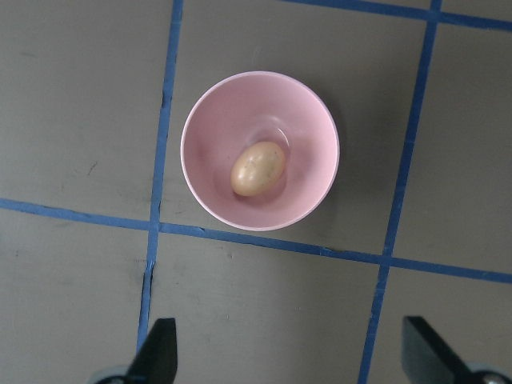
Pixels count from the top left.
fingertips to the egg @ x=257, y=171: 19.5 centimeters.
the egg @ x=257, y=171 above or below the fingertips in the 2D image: Above.
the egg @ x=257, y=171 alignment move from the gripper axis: Left 1.3 centimeters, up 5.8 centimeters.
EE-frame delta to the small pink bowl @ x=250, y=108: Left 2.0 centimeters, up 11.7 centimeters, forward 19.7 centimeters.
